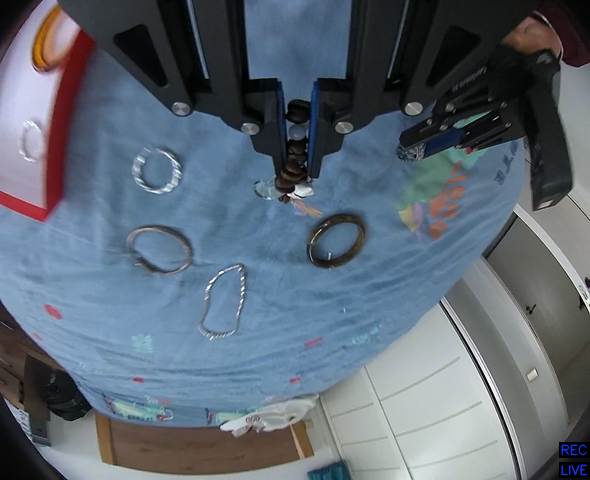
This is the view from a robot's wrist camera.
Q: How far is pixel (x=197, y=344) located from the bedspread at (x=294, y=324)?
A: Around 180 mm
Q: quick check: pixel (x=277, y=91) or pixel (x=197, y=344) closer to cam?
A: Pixel (x=277, y=91)
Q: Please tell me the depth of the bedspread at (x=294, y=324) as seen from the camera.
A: Around 367 mm
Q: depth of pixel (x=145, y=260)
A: Around 201 mm
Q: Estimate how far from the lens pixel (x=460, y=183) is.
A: Around 276 mm
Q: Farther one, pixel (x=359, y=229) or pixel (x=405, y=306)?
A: Pixel (x=405, y=306)
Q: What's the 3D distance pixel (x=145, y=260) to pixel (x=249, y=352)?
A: Around 308 mm
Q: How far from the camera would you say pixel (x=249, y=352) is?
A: Around 410 mm
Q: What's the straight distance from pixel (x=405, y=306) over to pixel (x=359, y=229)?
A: Around 361 mm
